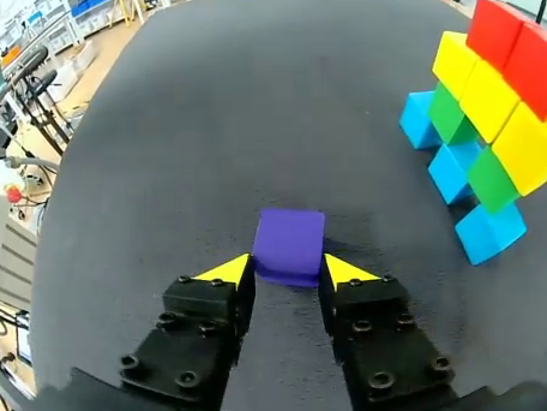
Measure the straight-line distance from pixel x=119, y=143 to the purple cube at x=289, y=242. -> 18.8 cm
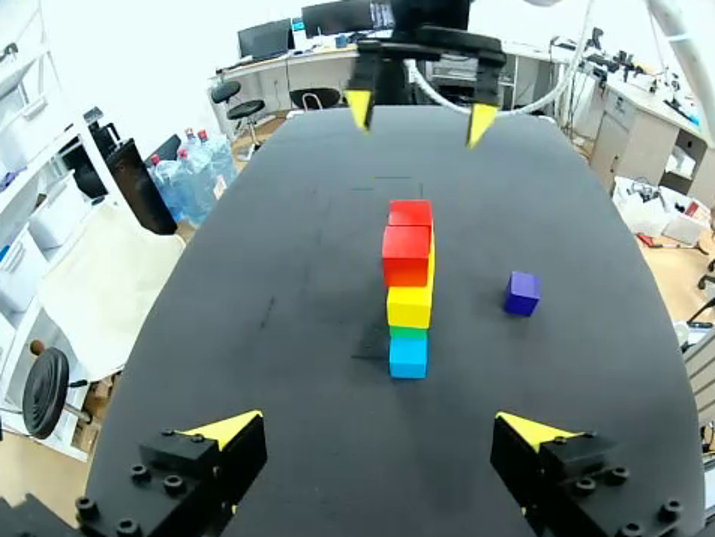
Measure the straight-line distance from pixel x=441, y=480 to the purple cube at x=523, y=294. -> 18.4 cm
